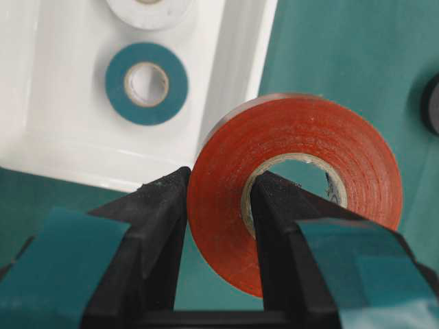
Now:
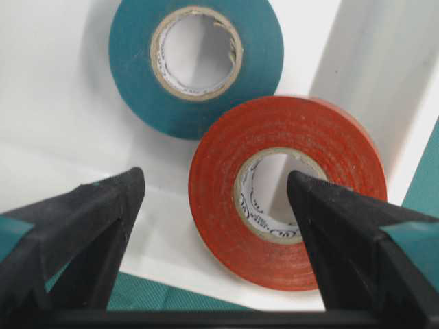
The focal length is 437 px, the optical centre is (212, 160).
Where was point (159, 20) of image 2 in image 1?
[128, 69]
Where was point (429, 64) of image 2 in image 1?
[250, 80]
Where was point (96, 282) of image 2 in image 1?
on the gripper
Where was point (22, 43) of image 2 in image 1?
[61, 85]
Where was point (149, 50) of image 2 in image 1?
[124, 84]
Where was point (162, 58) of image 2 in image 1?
[131, 87]
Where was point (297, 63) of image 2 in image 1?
[199, 84]
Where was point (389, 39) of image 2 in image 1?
[240, 69]
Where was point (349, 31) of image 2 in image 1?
[223, 66]
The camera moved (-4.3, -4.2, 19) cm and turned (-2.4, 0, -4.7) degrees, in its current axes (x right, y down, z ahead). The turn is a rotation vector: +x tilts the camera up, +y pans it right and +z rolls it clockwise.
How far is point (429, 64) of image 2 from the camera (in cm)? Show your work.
Match in image 1: (250, 80)
Lens distortion: small
Corrected for the turn = (250, 80) rotated by (2.4, 0, 4.7) degrees = (258, 64)
Shift in x = 258 - 429 = -171 px
Pixels from centre = 258 - 212 = 46 px
Depth = (focal length * move right - pixels from centre * move ahead) / shift = (437 * (-4.3) - 46 * 19) / (-171) = (-1879.1 - 874) / (-171) = -2753.1 / (-171) = 16.1 cm
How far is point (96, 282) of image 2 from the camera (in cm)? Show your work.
Match in image 1: it moves with the camera, so can't triangulate
Depth by eye ~ 12.8 cm
